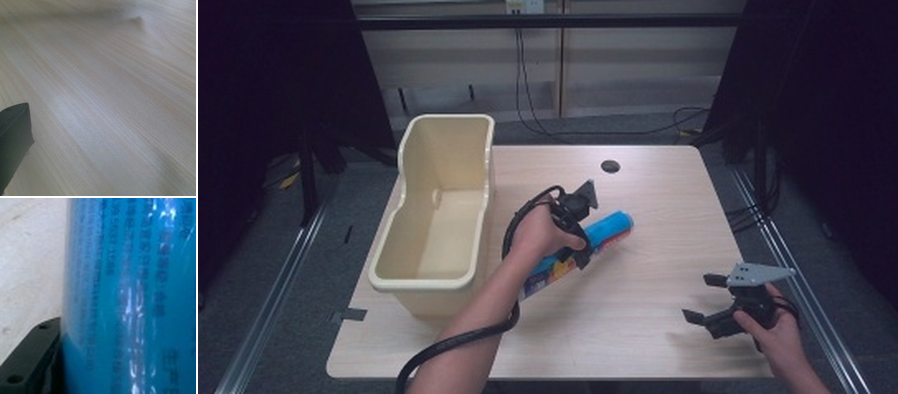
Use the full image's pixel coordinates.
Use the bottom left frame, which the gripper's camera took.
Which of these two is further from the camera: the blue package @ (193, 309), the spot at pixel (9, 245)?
spot at pixel (9, 245)

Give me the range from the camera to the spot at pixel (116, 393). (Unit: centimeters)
6.6

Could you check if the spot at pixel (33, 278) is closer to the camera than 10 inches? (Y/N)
Y

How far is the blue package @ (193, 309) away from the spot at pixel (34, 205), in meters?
0.125

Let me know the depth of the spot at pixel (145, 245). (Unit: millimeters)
67

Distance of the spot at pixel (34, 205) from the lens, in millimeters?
171

